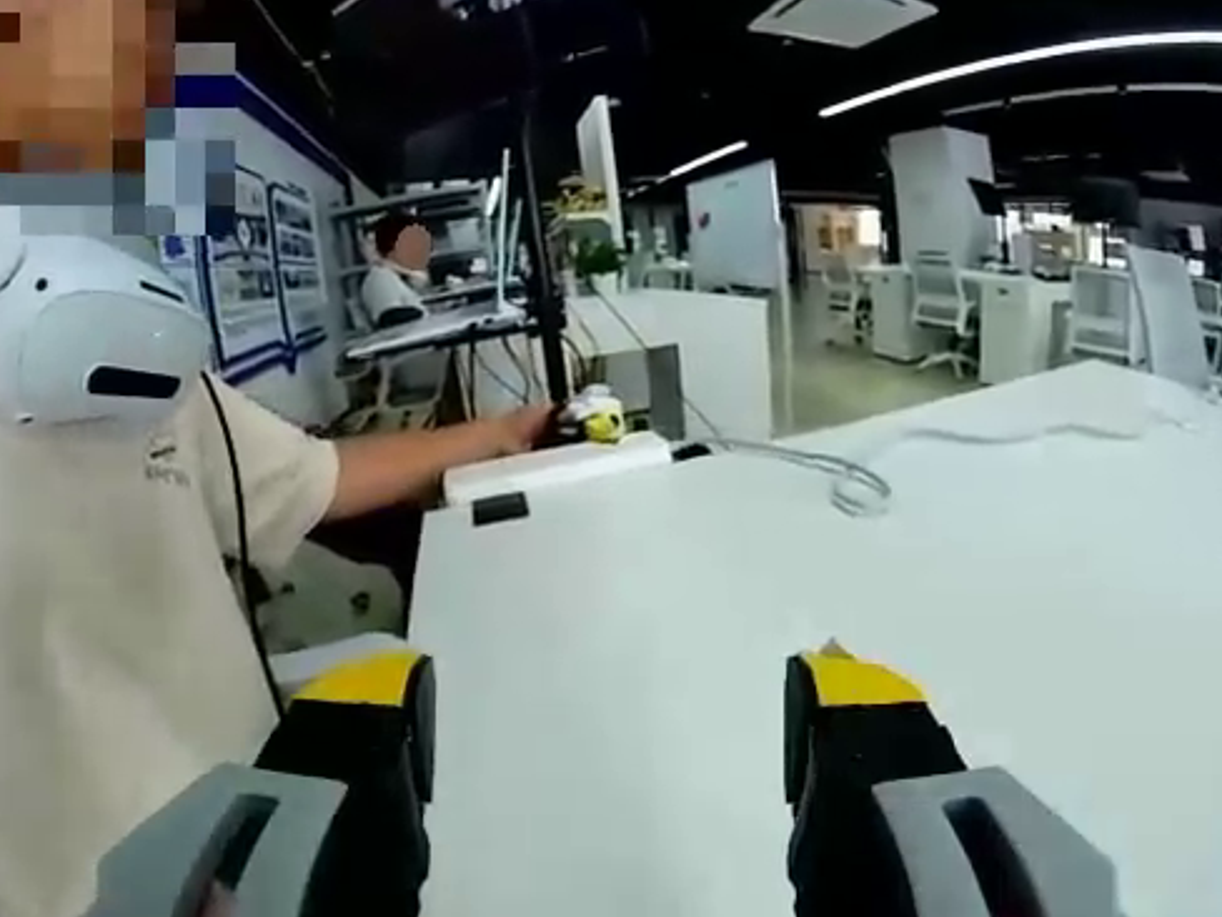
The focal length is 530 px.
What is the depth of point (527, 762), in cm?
19.5
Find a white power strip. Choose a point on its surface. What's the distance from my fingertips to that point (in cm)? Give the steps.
Where the fingertips would meet: at (653, 637), depth ≈ 12.8 cm
White power strip: at (564, 464), depth ≈ 50.3 cm
Ahead = object depth - fingertip depth = 50.3 - 12.8 = 37.5 cm
Right of the fingertips ≈ -5.4 cm
Down from the fingertips ≈ -1.4 cm
Total distance = √(ahead² + right² + down²) = √(37.5² + (-5.4)² + (-1.4)²) = 37.9 cm
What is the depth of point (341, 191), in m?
4.463
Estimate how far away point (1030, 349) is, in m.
2.508
